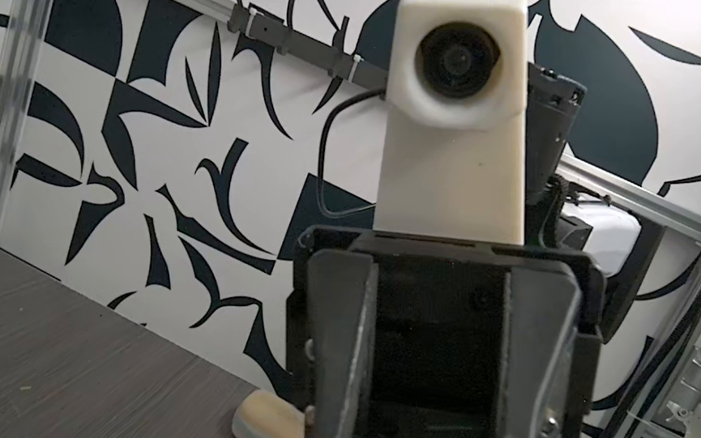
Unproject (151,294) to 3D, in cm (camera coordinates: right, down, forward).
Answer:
(-31.7, 11.5, 89.0)

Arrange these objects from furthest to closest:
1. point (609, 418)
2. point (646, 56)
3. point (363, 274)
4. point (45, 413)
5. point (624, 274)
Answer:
point (609, 418)
point (646, 56)
point (45, 413)
point (624, 274)
point (363, 274)

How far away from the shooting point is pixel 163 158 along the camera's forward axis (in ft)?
2.793

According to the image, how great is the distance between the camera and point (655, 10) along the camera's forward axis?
672 mm

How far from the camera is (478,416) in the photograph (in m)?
0.166

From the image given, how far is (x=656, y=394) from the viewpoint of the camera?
0.710m

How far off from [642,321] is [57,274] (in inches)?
35.57

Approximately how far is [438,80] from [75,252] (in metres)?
0.902

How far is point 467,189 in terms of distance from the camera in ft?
0.545

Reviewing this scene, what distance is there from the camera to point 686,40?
0.668m

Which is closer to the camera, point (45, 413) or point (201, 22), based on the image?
point (45, 413)

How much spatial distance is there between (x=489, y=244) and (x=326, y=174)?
0.630m

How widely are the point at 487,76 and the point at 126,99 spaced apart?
2.688ft

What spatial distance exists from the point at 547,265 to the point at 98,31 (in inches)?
33.64

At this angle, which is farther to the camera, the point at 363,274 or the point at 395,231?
the point at 395,231

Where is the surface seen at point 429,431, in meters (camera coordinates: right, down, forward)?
(0.025, 0.062, 0.167)

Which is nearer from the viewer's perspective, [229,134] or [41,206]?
[229,134]

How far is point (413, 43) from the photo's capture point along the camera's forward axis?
130 millimetres

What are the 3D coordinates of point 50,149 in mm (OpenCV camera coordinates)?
(-471, -102, 888)

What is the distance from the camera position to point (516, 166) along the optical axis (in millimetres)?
159

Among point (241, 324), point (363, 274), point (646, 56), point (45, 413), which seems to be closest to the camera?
point (363, 274)

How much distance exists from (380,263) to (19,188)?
3.027ft

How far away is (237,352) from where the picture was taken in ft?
2.869
